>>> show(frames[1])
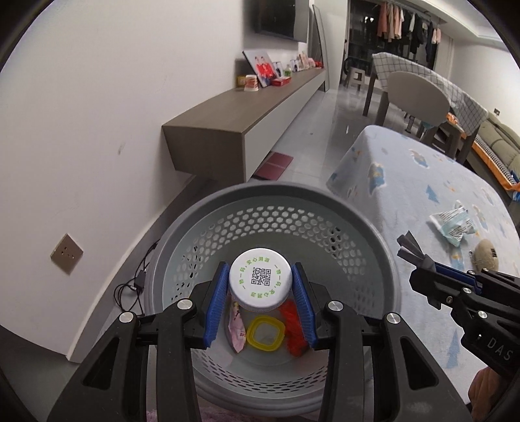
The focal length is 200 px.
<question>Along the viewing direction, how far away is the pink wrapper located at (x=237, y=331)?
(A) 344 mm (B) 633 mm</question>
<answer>(A) 344 mm</answer>
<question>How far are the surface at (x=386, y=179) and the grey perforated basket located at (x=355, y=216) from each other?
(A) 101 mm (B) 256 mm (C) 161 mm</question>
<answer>(C) 161 mm</answer>
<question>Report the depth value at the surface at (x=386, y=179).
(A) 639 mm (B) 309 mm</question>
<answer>(B) 309 mm</answer>
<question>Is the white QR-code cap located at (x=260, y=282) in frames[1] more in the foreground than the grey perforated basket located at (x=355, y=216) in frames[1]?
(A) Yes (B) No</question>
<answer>(A) Yes</answer>
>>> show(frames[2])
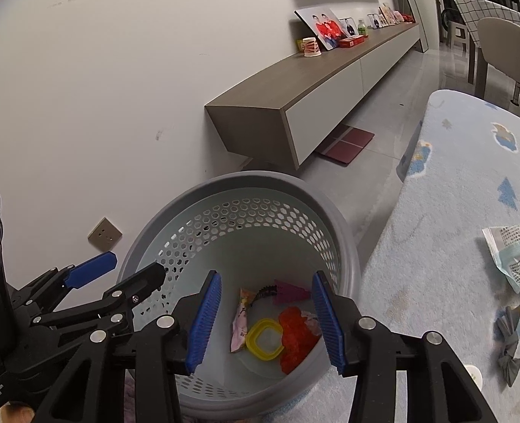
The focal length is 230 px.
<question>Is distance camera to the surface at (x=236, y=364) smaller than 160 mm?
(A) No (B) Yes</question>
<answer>(A) No</answer>
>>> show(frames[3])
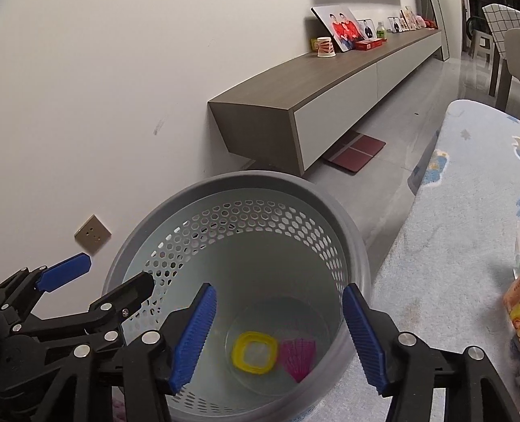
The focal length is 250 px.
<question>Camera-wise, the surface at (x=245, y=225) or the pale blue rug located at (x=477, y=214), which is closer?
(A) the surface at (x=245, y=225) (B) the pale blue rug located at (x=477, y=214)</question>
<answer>(B) the pale blue rug located at (x=477, y=214)</answer>
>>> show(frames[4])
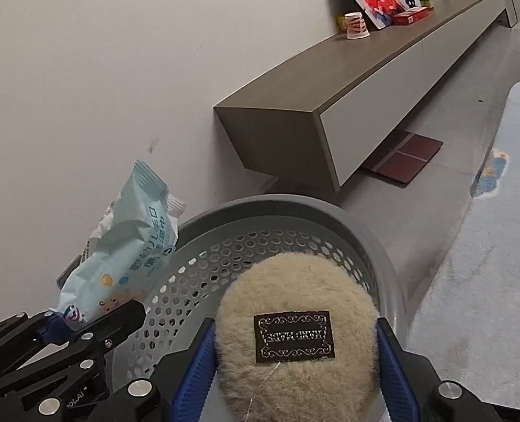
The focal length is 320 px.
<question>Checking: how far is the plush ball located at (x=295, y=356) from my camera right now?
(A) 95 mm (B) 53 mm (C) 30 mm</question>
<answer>(A) 95 mm</answer>
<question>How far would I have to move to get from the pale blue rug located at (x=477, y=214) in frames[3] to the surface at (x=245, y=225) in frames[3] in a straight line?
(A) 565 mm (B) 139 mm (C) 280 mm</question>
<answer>(C) 280 mm</answer>
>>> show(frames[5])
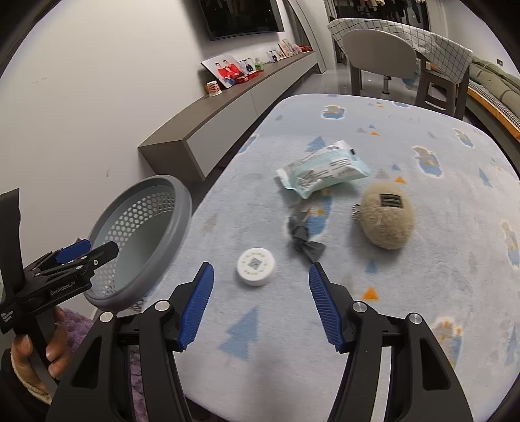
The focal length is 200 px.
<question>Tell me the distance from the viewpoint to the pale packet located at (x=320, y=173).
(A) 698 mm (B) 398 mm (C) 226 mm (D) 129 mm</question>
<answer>(C) 226 mm</answer>
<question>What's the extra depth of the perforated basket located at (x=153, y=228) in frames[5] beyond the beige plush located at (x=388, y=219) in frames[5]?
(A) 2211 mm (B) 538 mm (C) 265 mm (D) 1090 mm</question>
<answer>(C) 265 mm</answer>
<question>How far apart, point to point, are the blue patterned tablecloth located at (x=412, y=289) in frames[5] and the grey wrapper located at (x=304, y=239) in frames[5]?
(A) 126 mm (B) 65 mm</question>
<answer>(A) 126 mm</answer>
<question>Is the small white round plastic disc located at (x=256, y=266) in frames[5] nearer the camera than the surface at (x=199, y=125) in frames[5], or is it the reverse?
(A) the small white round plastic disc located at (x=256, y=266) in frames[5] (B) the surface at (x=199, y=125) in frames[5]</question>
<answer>(A) the small white round plastic disc located at (x=256, y=266) in frames[5]</answer>
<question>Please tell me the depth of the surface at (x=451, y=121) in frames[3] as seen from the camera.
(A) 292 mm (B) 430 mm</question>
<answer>(A) 292 mm</answer>
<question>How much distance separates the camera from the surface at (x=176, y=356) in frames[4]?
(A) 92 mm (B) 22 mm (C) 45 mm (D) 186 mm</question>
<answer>(A) 92 mm</answer>
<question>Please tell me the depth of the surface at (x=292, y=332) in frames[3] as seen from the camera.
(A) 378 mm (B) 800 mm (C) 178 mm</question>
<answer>(A) 378 mm</answer>
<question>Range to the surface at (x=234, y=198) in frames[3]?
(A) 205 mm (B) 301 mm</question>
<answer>(B) 301 mm</answer>
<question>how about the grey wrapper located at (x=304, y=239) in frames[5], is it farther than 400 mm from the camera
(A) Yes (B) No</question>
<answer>(B) No</answer>
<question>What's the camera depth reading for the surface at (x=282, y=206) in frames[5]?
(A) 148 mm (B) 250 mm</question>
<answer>(B) 250 mm</answer>
